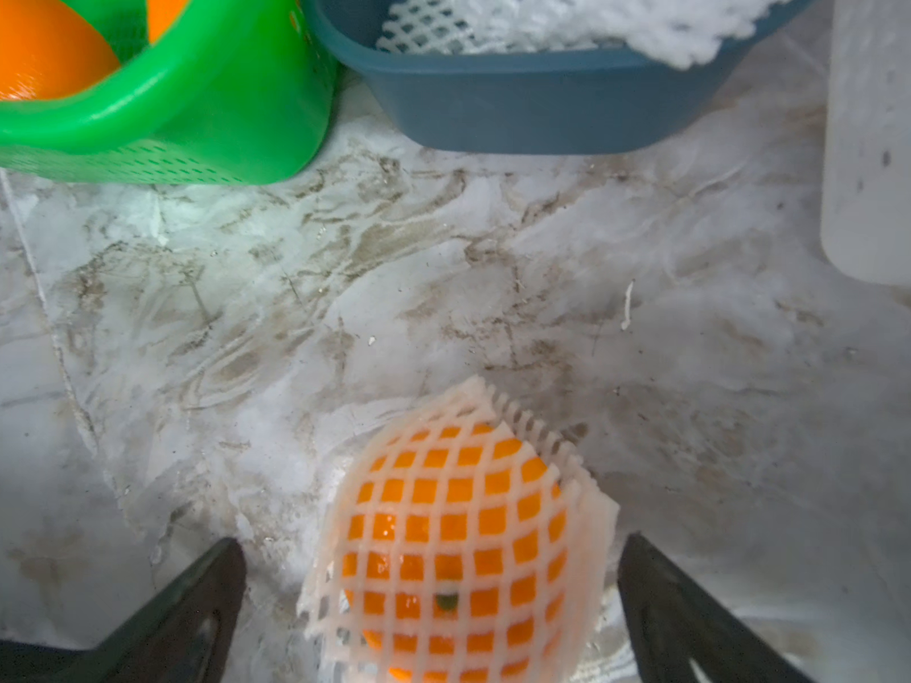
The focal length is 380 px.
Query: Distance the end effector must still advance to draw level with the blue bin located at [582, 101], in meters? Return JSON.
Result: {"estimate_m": 0.083}
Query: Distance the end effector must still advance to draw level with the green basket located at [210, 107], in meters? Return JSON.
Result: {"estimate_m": 0.088}
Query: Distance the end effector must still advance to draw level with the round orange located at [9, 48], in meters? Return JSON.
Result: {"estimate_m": 0.146}
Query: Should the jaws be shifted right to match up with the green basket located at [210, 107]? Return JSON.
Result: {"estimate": false}
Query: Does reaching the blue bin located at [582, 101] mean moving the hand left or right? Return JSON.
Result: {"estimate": "right"}
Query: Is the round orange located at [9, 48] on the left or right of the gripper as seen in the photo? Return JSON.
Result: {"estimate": "left"}
